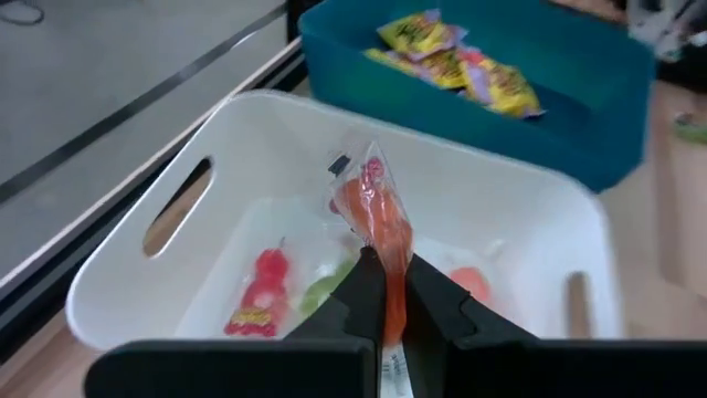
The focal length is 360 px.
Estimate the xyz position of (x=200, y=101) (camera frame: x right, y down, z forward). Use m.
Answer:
(-0.706, -0.456, 1.609)

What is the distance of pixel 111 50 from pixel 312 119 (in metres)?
2.07

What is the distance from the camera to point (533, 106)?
13.03 inches

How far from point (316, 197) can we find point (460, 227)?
9.3 cm

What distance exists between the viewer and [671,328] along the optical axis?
22.4cm

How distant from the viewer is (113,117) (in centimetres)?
149.8

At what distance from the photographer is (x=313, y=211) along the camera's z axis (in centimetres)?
23.8

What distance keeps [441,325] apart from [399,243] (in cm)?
4.1

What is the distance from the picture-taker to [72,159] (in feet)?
4.44

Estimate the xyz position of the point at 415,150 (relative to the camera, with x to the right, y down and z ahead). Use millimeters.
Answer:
(31, -27, 190)

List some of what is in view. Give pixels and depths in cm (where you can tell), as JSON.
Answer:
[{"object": "white tray", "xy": [530, 210], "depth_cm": 19.1}, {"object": "orange wrapped candy", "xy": [379, 221]}]

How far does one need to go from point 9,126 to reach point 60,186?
41.2 cm

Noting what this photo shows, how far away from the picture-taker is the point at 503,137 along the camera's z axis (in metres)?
0.24

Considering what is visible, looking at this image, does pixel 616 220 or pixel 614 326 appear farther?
pixel 616 220

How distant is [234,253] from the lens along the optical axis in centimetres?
21.5

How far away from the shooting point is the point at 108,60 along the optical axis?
66.83 inches

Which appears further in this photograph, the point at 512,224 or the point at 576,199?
the point at 512,224

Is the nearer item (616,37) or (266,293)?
(266,293)
